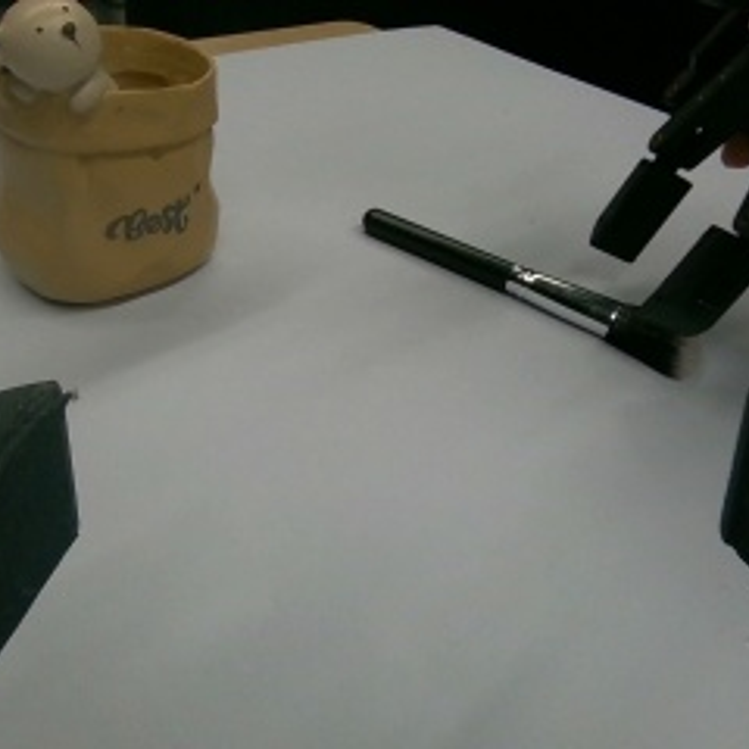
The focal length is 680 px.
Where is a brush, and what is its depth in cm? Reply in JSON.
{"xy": [591, 310], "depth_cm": 27.3}
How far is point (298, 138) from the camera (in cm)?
39.2
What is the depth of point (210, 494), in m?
0.193
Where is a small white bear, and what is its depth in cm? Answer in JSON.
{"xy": [42, 39], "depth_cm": 18.4}
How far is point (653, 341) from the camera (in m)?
0.261
